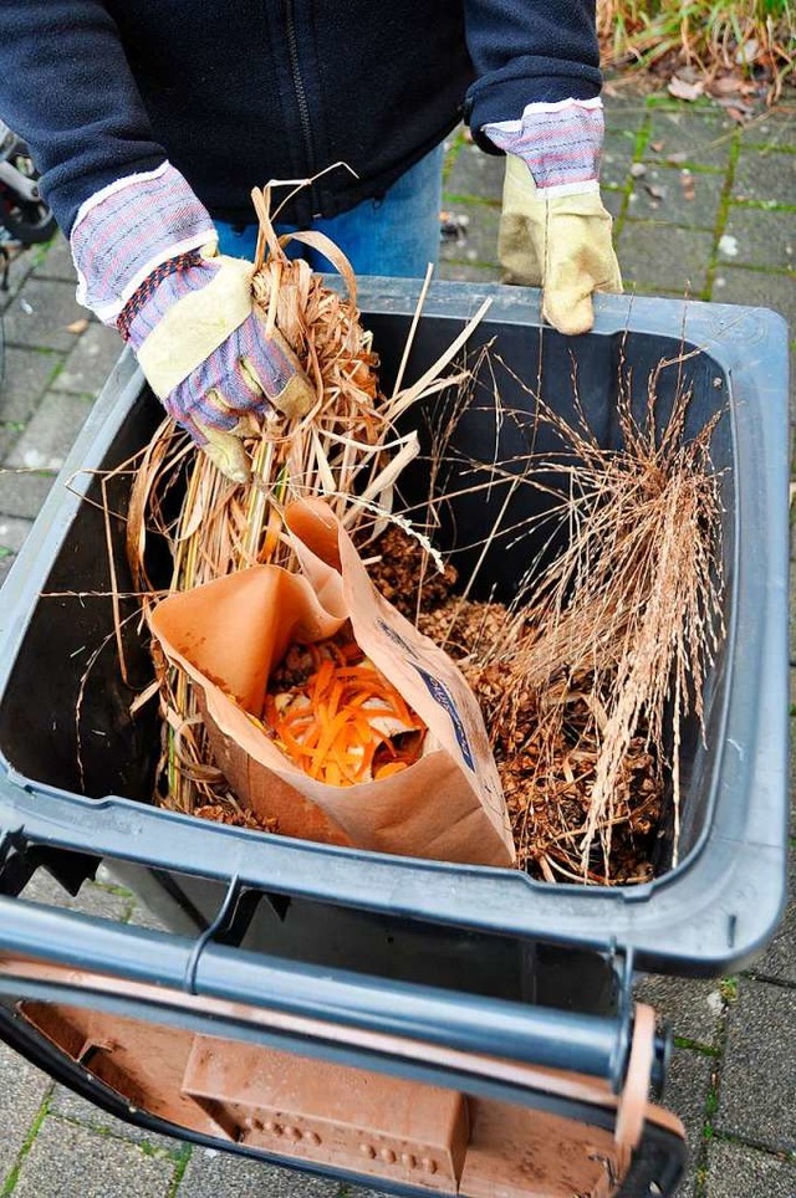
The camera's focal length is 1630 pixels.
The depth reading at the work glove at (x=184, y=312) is 1.126 metres.
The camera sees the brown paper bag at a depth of 1.129 metres.
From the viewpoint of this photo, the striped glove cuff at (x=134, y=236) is 1.135 metres away.
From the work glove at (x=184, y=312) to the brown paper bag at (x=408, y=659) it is 0.285 metres.
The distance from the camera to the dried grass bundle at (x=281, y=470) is 1.240 metres.
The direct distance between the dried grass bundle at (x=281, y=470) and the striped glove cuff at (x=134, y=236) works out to 0.209 metres.
